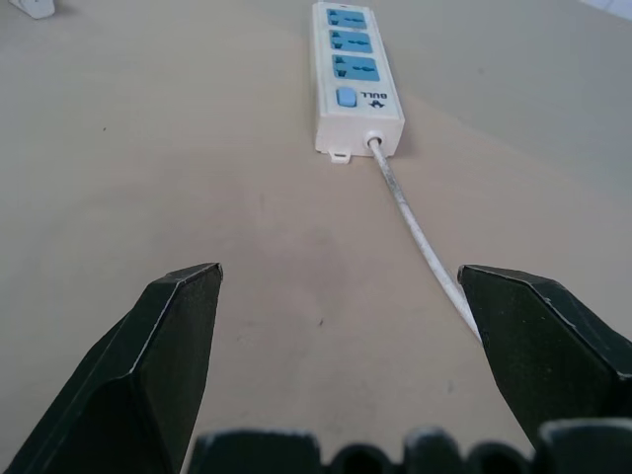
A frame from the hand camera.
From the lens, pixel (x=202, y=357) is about 0.086 m away.
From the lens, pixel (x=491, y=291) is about 0.088 m away.
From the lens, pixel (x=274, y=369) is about 0.182 m away.
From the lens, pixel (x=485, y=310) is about 0.091 m away.
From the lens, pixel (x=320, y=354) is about 0.190 m away.
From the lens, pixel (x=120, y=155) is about 0.253 m away.
